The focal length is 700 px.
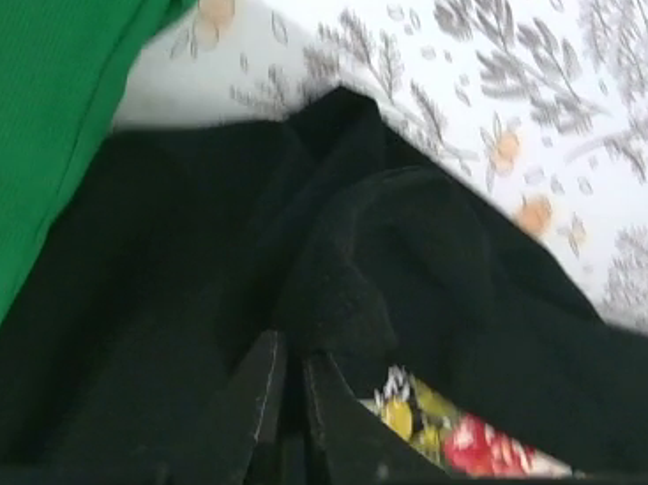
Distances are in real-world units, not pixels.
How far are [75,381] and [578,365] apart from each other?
9.25 inches

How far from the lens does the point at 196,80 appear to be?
0.242m

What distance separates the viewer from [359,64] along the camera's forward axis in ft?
0.868

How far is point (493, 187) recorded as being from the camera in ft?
1.003

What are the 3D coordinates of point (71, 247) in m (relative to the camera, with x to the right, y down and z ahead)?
(-0.086, 0.002, 0.233)

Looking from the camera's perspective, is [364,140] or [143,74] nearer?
[143,74]

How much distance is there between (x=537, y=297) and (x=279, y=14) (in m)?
0.174

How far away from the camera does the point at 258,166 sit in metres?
0.248

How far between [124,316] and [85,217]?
0.038 meters

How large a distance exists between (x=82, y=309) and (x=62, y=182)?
49 millimetres

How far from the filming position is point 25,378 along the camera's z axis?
9.20 inches

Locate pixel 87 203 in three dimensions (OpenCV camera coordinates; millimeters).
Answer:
(-80, -13, 232)

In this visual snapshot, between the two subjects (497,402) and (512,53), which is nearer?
(512,53)

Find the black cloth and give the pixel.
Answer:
(364, 279)

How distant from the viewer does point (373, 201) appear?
0.262 m

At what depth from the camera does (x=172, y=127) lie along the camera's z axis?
0.243m

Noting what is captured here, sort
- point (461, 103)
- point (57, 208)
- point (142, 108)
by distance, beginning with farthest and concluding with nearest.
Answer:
point (461, 103), point (142, 108), point (57, 208)

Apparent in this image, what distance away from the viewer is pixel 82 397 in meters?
0.243
